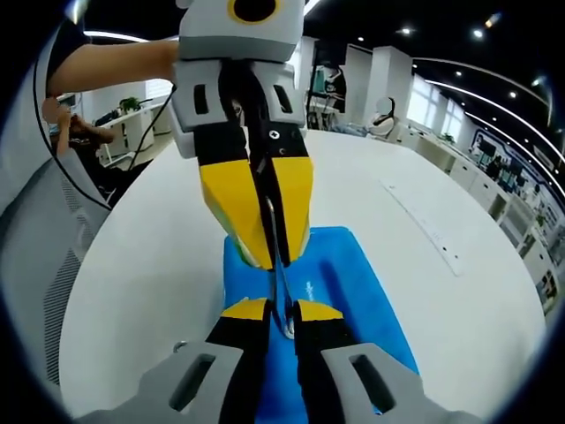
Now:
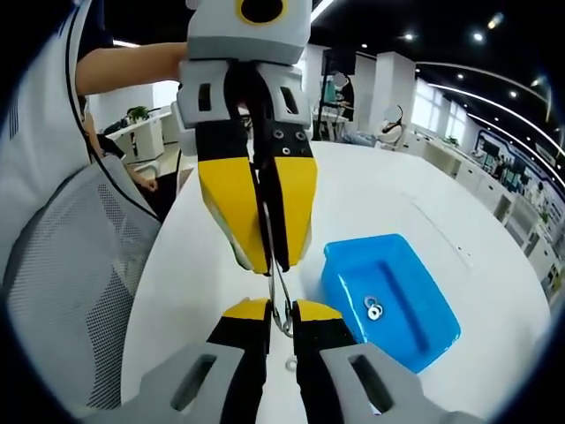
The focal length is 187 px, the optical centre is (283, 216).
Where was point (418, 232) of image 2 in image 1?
[390, 227]
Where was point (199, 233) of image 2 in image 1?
[135, 220]
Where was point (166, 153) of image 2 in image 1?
[156, 144]
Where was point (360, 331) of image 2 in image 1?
hidden
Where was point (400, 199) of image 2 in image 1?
[373, 187]
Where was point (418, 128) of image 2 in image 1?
[413, 123]
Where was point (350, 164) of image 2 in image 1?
[321, 150]
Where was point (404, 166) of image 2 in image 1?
[388, 155]
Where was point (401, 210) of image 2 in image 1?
[371, 200]
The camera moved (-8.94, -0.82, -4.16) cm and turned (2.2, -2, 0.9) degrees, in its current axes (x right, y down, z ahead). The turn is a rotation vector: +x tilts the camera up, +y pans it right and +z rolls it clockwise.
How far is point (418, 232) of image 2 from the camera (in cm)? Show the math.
In image 1: (390, 227)
Lens distortion: too large to triangulate
Estimated depth ≈ 31.0 cm
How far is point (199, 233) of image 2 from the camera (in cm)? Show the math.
In image 1: (135, 220)
Lens distortion: too large to triangulate
Estimated depth ≈ 27.3 cm
